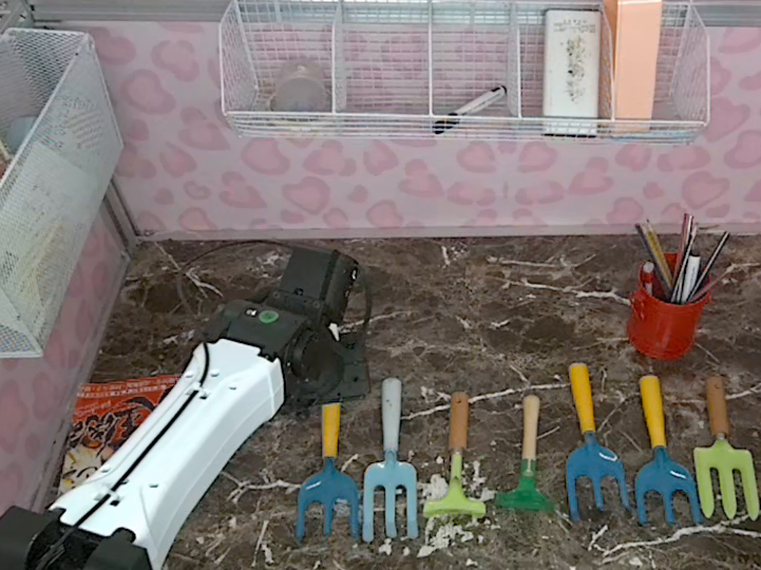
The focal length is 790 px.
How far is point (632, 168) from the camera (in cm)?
119.0
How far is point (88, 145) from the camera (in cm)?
94.7
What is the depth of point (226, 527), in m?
0.93
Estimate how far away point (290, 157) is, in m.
1.17
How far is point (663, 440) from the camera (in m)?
0.99
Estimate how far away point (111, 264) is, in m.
1.25
